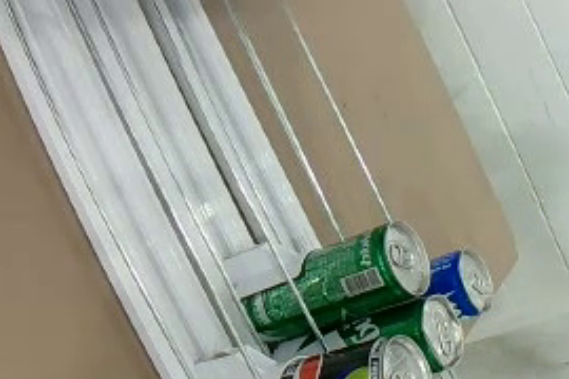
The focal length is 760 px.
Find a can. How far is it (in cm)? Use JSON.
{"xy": [374, 272], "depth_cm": 47.3}
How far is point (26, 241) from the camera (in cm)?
41.6
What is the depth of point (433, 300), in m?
0.49
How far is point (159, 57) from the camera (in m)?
0.56
